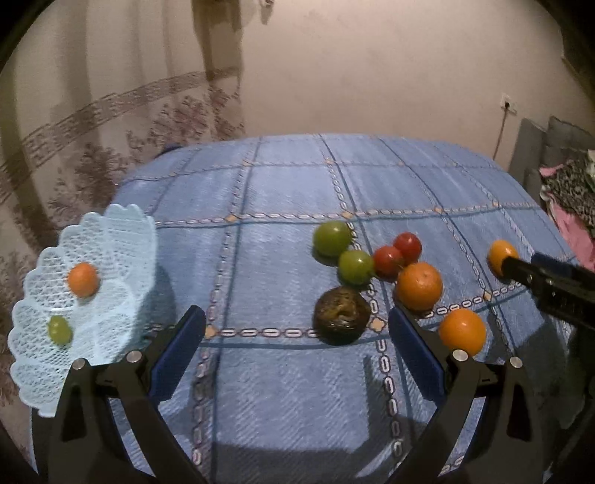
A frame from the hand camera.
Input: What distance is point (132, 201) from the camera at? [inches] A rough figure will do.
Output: The camera is 11 inches from point (132, 201).
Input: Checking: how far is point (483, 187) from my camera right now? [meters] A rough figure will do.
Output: Close to 0.28 meters.
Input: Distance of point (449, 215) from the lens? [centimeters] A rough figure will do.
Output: The depth is 25 centimeters.
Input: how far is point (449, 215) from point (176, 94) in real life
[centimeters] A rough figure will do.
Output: My estimate is 68 centimeters.
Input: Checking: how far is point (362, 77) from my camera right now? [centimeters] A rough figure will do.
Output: Depth: 81 centimeters.
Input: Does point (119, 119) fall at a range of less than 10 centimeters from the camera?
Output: no
